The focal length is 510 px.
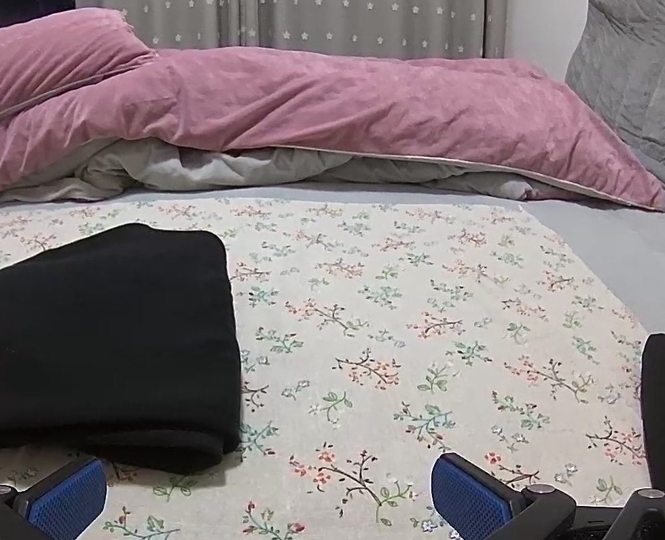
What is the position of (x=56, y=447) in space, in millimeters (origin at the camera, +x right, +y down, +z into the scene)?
(-179, 113, 273)

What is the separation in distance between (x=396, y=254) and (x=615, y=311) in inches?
10.94

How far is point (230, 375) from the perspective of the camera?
12.23 inches

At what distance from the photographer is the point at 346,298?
1.659 feet

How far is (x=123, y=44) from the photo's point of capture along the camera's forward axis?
78.8 cm

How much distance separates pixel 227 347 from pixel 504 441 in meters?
0.21

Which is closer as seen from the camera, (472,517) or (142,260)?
(472,517)

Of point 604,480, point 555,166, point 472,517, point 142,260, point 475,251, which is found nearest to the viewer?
point 472,517

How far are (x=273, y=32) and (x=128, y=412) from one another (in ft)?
7.45

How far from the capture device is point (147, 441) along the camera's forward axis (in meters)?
0.26

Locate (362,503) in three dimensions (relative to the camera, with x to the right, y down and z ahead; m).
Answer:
(0.021, 0.140, 0.279)

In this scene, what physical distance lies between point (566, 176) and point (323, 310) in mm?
626

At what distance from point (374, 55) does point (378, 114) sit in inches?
65.37

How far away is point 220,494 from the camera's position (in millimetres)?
276

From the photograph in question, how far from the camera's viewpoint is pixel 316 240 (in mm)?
627

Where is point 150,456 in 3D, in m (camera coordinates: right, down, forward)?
(-0.112, 0.114, 0.279)

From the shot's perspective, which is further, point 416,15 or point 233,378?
point 416,15

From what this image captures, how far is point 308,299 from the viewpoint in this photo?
49.4cm

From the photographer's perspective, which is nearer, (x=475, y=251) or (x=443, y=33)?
(x=475, y=251)

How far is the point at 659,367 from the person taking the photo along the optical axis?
386 mm

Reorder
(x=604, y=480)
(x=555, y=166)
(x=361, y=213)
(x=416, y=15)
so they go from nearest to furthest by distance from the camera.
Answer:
(x=604, y=480), (x=361, y=213), (x=555, y=166), (x=416, y=15)

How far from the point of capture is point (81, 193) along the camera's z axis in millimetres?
747

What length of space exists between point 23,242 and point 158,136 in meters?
0.28
